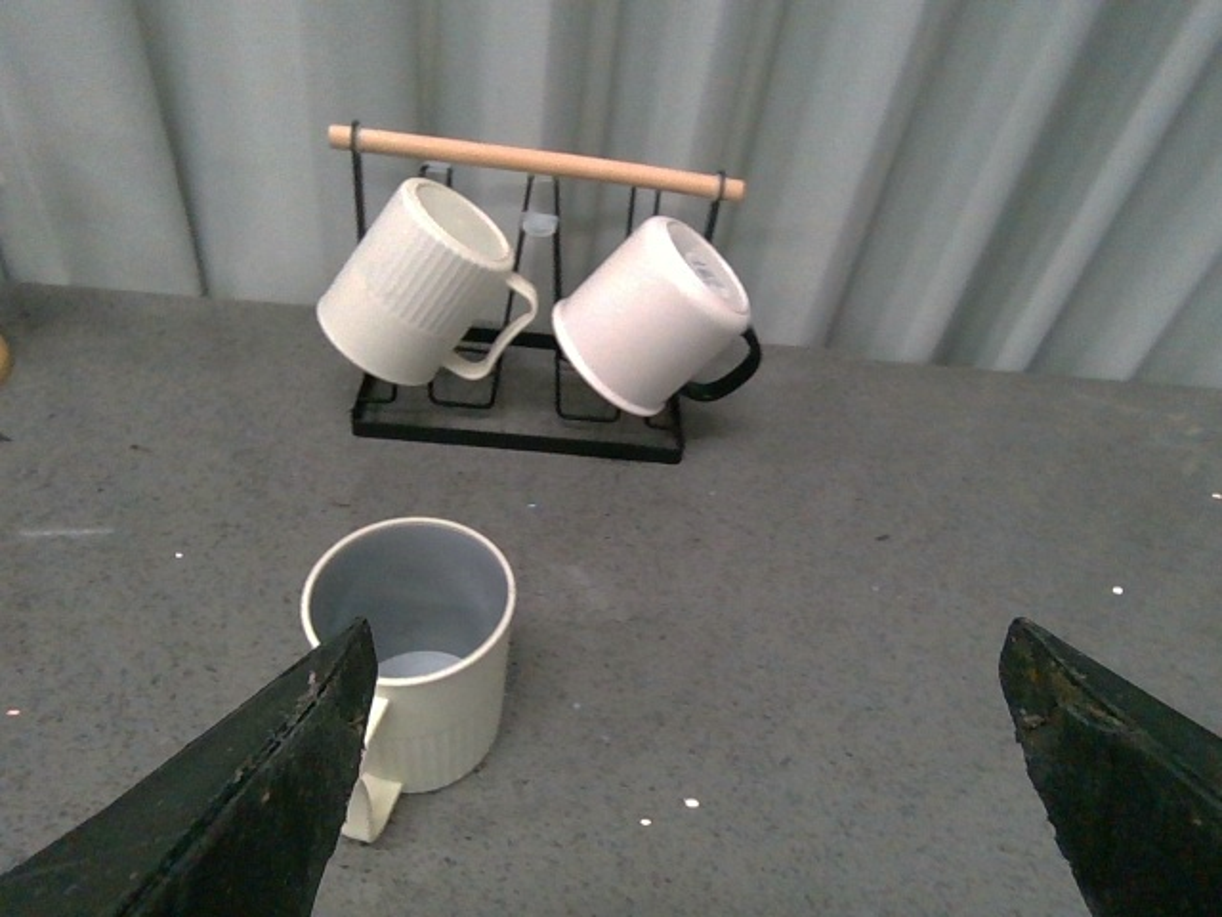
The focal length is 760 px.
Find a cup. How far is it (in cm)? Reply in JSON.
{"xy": [430, 583], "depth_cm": 34.7}
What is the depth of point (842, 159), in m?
0.58
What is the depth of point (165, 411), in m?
0.50
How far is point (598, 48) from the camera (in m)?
0.54
